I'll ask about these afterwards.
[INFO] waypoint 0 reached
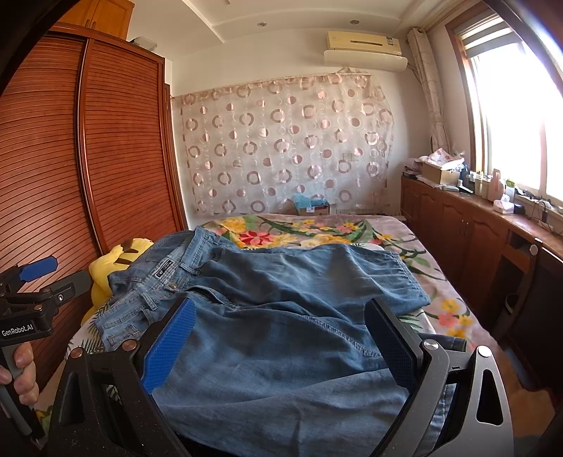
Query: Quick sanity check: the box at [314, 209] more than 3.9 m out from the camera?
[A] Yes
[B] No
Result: B
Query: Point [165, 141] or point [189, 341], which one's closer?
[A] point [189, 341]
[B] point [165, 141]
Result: A
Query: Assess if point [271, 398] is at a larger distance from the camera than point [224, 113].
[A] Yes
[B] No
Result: B
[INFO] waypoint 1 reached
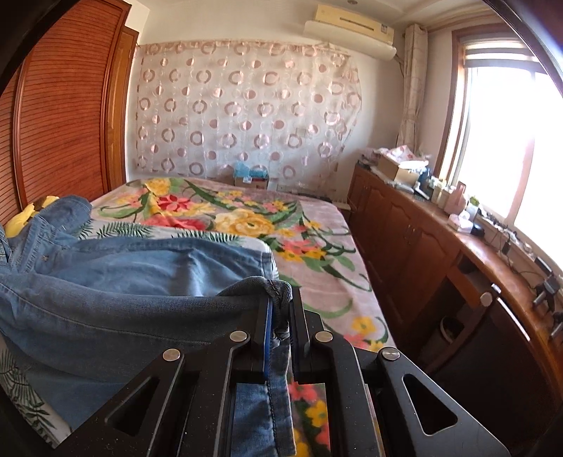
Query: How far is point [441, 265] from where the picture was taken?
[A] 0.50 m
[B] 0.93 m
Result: B
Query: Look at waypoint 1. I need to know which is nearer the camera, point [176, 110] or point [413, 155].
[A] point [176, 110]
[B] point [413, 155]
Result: B
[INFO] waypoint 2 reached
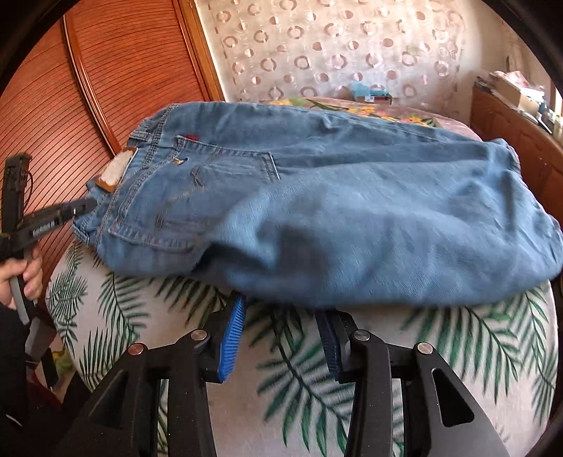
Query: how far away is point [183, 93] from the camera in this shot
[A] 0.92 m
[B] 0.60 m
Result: A
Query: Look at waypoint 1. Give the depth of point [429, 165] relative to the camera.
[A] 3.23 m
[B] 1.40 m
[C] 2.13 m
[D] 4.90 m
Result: B
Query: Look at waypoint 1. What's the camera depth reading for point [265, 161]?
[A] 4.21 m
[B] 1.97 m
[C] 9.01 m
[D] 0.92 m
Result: B
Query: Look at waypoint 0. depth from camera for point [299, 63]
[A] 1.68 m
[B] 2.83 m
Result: A
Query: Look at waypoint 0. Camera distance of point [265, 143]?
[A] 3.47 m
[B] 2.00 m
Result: B
